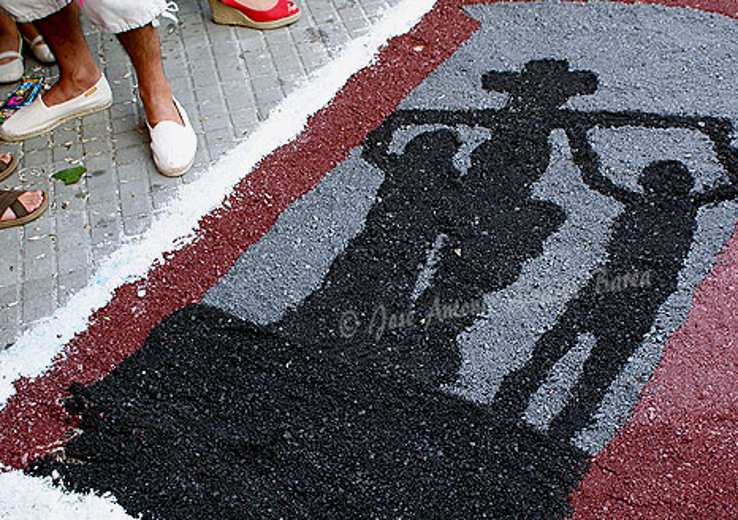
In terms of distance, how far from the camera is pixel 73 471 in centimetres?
274

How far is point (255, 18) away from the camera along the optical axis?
454 cm

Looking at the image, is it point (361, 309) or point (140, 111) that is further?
point (140, 111)

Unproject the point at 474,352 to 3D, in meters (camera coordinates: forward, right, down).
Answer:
(2.91, 0.35, 0.31)

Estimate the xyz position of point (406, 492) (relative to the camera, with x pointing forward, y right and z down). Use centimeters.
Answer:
(255, 11, 67)

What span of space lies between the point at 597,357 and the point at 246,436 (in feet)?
3.77

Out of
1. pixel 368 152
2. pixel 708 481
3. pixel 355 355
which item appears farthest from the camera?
pixel 368 152

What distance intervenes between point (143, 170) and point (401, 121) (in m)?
1.10

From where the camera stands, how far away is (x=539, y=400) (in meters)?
2.75

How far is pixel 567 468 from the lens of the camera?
2.56 metres

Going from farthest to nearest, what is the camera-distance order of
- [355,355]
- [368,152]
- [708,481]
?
1. [368,152]
2. [355,355]
3. [708,481]

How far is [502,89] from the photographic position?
3.97 m

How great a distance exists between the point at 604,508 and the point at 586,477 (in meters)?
0.11

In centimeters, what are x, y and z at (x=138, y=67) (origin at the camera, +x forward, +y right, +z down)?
(383, -94, -79)

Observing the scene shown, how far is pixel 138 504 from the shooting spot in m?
2.63

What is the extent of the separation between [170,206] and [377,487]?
63.0 inches

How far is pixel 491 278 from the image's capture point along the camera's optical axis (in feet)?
10.3

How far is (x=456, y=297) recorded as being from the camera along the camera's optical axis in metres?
3.10

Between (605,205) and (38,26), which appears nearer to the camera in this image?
(605,205)

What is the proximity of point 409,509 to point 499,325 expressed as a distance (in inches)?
29.8

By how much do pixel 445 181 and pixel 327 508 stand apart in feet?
4.89

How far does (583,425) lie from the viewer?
2665 mm

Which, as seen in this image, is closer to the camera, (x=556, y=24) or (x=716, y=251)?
(x=716, y=251)
